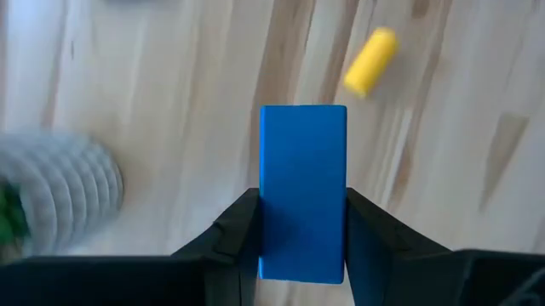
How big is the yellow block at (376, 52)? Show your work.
Actual span: about 6.9 cm
Edges: (352, 90), (392, 30)
Span in pixels = sqrt((392 - 352)^2 + (90 - 30)^2) = 72 px
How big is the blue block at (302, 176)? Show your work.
Actual span: about 5.9 cm
Edges: (302, 280), (303, 105)
Span in pixels = sqrt((303 - 302)^2 + (280 - 105)^2) = 175 px
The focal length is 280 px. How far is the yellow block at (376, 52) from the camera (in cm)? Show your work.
Distance = focal length * actual span / span in pixels = 280 * 6.9 / 72 = 26.8 cm
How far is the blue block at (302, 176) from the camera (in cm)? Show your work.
Distance = focal length * actual span / span in pixels = 280 * 5.9 / 175 = 9.4 cm
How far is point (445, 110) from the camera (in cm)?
29.9
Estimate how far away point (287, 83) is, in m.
0.301
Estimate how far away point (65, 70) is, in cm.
30.3
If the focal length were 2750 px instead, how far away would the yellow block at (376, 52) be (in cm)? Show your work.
Distance = focal length * actual span / span in pixels = 2750 * 6.9 / 72 = 263.5 cm
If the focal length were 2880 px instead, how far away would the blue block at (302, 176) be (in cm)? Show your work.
Distance = focal length * actual span / span in pixels = 2880 * 5.9 / 175 = 97.1 cm
